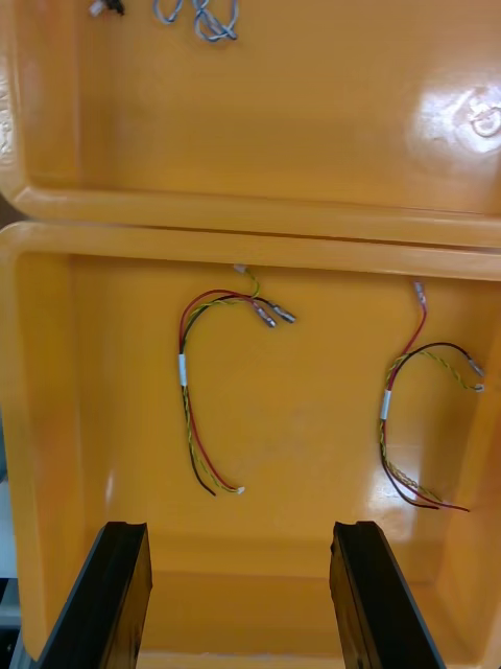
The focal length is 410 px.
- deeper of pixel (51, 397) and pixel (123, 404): Pixel (123, 404)
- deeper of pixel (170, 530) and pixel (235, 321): Pixel (170, 530)
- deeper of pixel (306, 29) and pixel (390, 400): Pixel (390, 400)
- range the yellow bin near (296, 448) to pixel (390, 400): 3.1 in
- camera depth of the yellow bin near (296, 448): 12.5 in
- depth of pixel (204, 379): 11.8 in
